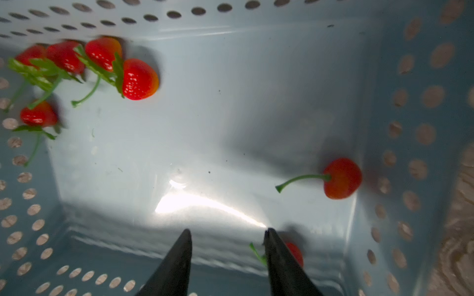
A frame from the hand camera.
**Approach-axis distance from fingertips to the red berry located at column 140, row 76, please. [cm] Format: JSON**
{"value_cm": 6.0}

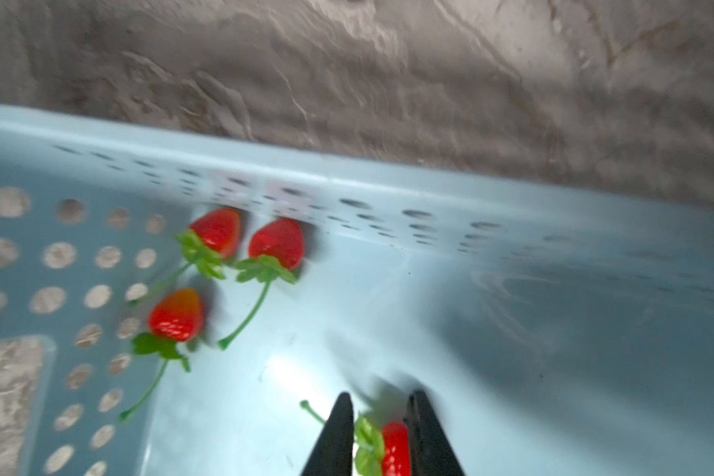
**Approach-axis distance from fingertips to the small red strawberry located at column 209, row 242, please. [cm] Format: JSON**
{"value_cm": 5.9}

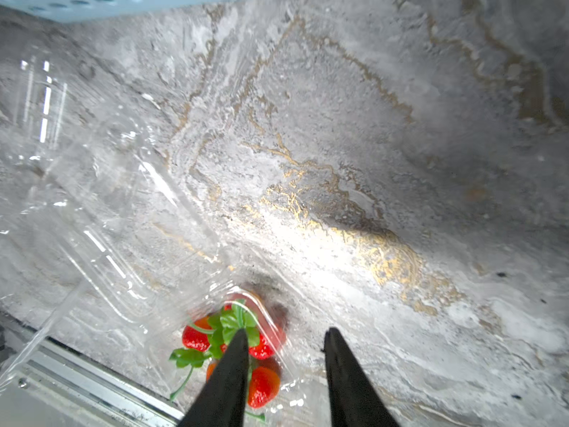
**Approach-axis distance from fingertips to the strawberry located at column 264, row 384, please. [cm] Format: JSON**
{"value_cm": 3.5}

